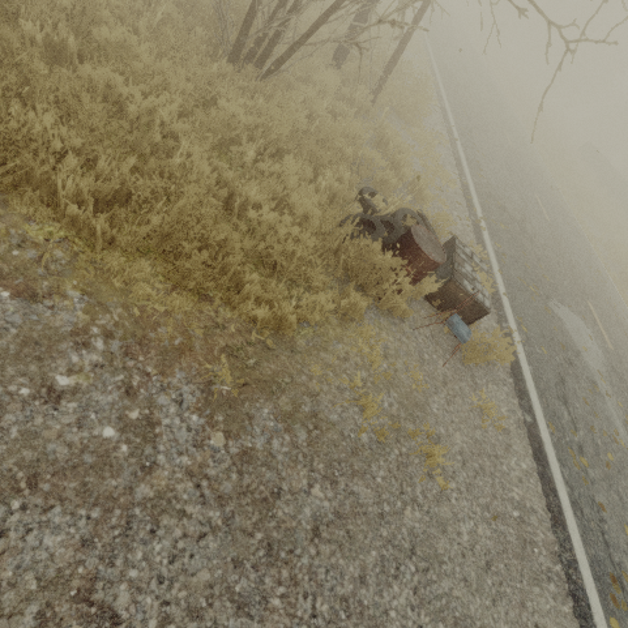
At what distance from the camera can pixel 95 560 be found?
2335 mm

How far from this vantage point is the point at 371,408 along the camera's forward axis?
407 centimetres

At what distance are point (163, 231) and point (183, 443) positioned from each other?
1.88m

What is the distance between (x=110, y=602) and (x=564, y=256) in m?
12.7

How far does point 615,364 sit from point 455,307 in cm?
577

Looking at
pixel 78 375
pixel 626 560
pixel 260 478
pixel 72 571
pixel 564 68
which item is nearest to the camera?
pixel 72 571

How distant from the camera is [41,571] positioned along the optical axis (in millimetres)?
2153

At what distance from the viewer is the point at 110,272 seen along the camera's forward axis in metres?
3.44

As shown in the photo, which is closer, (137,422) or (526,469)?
(137,422)

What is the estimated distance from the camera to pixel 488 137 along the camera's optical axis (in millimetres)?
14891

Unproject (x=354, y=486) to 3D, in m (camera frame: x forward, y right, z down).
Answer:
(3.59, 0.33, 1.49)

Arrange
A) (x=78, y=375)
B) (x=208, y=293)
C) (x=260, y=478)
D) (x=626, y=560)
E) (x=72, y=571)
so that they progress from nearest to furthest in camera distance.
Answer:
(x=72, y=571) → (x=78, y=375) → (x=260, y=478) → (x=208, y=293) → (x=626, y=560)

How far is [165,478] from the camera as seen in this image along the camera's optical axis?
2828 mm

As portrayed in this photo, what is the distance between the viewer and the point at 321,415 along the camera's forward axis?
3855 mm

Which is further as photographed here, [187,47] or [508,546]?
[187,47]

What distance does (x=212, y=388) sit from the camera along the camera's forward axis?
3.46 metres

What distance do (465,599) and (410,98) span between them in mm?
10559

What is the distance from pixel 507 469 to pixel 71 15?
7.48 meters

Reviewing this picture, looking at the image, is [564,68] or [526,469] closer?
[526,469]

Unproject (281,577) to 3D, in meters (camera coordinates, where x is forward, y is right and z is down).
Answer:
(2.85, -0.24, 1.84)

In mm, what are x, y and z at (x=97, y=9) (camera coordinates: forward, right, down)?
(4779, -2544, -3545)

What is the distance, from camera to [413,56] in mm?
16223
